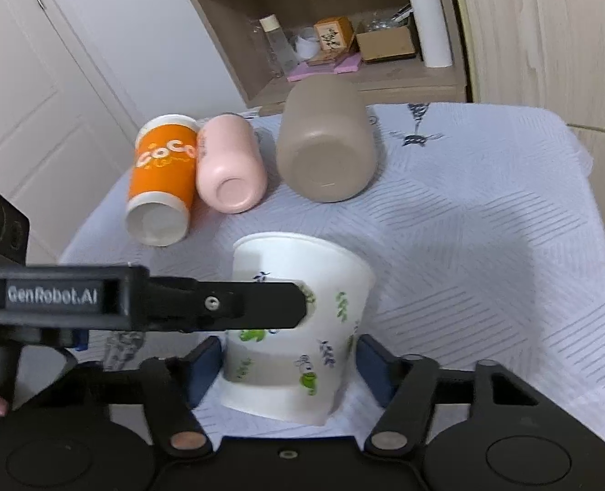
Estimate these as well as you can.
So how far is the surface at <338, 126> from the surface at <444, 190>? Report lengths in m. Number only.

0.094

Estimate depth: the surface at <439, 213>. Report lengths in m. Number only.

0.228

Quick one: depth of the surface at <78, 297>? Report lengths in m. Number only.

0.072

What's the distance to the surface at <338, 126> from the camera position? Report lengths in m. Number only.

0.222

